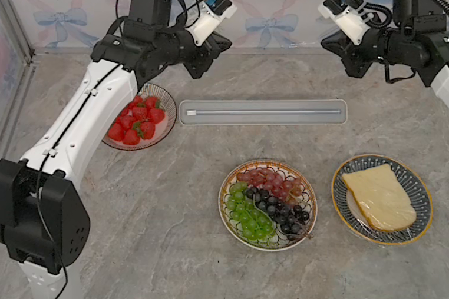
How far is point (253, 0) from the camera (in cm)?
114.1
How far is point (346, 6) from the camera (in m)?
0.696
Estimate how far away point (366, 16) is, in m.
0.699
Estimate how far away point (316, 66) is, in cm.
120.5
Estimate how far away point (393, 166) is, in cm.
97.3
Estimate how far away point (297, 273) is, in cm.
85.6
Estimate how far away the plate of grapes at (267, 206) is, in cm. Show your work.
Actual span ~ 19.7 cm
Opposite edges: (267, 159), (267, 252)
Apparent span = 252 - 159 = 93 px
Focal length ~ 440 px
Depth = focal length * actual span / apparent span = 440 * 19.7 / 93 = 93.2 cm
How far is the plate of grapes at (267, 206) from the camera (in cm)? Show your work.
Actual span ~ 21.0 cm
Opposite edges: (217, 206), (317, 206)
Apparent span = 317 - 217 = 100 px
Depth = focal length * actual span / apparent span = 440 * 21.0 / 100 = 92.4 cm
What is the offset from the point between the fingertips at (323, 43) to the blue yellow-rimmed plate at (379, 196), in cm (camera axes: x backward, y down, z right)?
-9.2, 31.0, 14.1
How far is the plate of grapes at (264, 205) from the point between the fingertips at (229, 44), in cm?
33.7
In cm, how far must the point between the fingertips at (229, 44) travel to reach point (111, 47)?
27.3
